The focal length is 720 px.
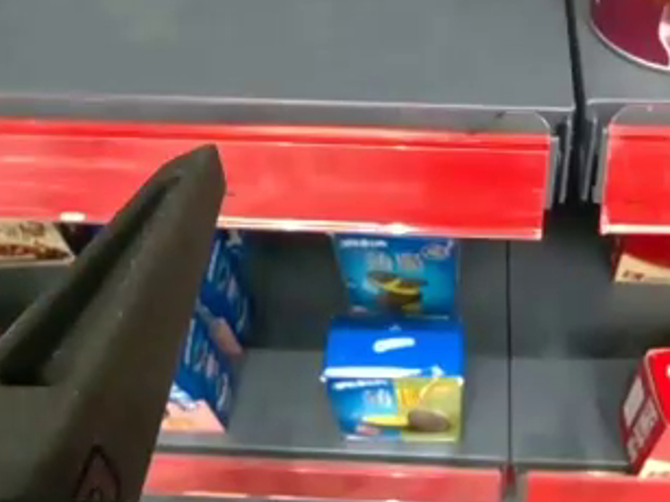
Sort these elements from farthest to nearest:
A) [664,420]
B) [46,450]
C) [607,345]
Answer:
[607,345] → [664,420] → [46,450]

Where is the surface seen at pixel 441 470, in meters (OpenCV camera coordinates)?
(0.087, 0.175, 0.581)

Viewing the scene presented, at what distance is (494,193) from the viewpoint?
24.6 cm

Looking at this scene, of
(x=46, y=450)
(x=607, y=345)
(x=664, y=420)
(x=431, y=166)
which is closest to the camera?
(x=46, y=450)

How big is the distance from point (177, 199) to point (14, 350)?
0.032 metres

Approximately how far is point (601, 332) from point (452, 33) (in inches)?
16.96

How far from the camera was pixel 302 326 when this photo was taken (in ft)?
2.142

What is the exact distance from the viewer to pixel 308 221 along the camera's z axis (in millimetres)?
266

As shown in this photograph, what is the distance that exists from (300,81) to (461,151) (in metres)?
0.066

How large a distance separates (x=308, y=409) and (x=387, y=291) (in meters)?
0.116

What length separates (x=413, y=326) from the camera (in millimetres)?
509

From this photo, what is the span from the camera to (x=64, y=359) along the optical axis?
8.6 centimetres

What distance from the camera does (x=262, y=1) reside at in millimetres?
287

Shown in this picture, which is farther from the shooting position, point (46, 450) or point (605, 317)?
point (605, 317)

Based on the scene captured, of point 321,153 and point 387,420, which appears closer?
point 321,153

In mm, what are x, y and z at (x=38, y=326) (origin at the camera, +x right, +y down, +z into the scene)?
(-33, 8, 88)

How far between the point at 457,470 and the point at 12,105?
1.423 feet

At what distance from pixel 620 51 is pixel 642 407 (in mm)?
355

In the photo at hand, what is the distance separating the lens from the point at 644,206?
24.0 cm

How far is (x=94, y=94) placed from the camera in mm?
274

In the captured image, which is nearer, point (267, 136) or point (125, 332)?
point (125, 332)

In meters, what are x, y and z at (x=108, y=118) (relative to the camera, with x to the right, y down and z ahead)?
(-0.083, -0.050, 0.279)

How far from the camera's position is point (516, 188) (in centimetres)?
24.4
